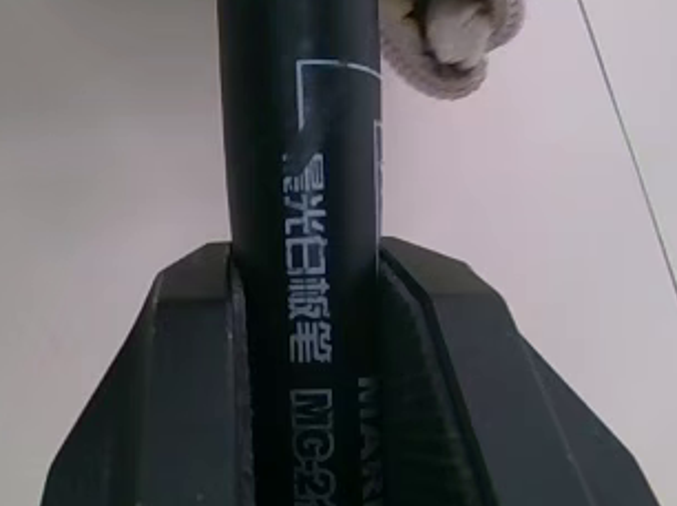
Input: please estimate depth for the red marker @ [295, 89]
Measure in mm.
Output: around 83 millimeters
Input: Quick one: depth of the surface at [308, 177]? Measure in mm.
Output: around 83 millimeters
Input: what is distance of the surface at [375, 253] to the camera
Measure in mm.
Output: around 87 millimeters
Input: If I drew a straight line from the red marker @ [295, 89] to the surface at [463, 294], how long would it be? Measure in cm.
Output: around 2.5 centimeters
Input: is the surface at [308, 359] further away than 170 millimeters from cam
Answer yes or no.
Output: no
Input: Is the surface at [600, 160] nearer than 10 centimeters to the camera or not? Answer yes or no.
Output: no
